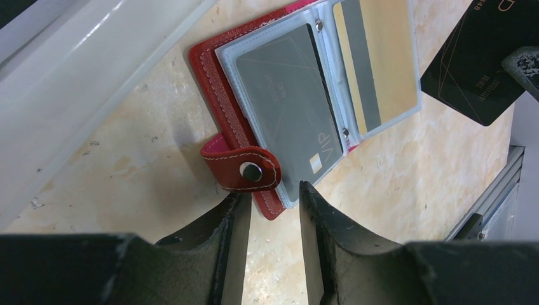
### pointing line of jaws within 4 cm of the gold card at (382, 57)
No.

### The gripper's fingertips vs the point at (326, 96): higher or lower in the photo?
Lower.

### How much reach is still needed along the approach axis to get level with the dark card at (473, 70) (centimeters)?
6.9

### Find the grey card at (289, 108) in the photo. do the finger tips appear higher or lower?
Lower.

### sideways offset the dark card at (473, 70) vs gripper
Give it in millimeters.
right: 126

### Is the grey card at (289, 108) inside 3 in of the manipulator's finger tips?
Yes.

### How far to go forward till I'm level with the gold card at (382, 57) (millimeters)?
87

